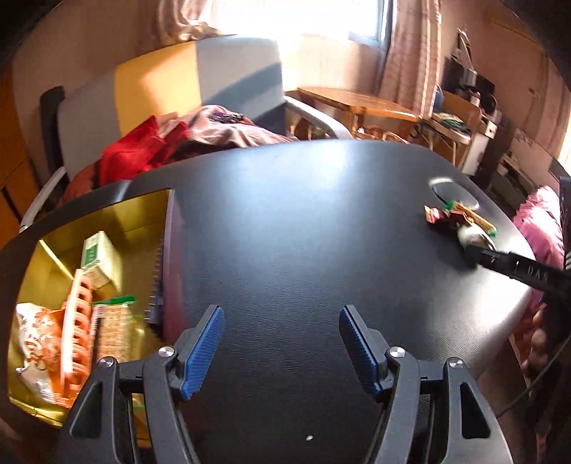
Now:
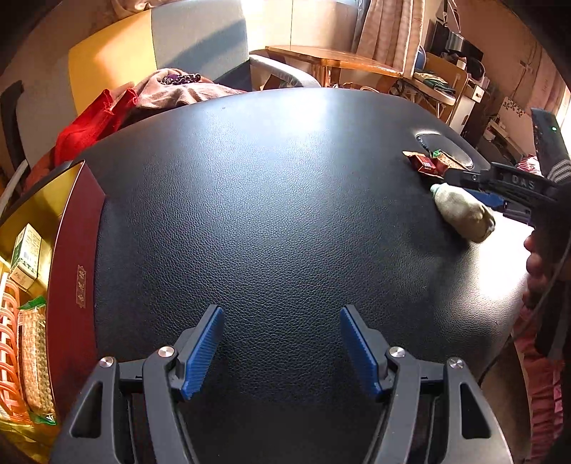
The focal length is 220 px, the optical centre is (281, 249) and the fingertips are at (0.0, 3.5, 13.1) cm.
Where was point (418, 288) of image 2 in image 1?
[424, 304]
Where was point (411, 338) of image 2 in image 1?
[414, 345]
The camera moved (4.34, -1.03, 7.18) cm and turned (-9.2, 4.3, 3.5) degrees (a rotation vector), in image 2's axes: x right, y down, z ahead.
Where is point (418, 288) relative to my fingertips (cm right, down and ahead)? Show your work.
Match in image 1: (424, 304)
Lens distortion: too large to triangulate
Depth: about 15.0 cm
Right of the camera: about 11.1 cm
Down from the camera: about 3.2 cm
Offset = (right, down, depth) - fingertips = (11.1, 3.2, 15.0) - (0.0, 3.5, 13.1) = (11.1, -0.3, 1.9) cm
Is that point where the fingertips would close? no
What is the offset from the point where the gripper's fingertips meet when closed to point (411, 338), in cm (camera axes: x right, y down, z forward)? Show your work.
Match in image 1: (414, 345)
Lens distortion: too large to triangulate
Depth: about 12.9 cm
Right of the camera: about 9.4 cm
Down from the camera: about 6.5 cm
Offset = (right, down, depth) - fingertips = (9.4, 6.5, 12.9) - (0.0, 3.5, 13.1) = (9.4, 3.0, -0.2) cm
Is that point where the fingertips would close? no
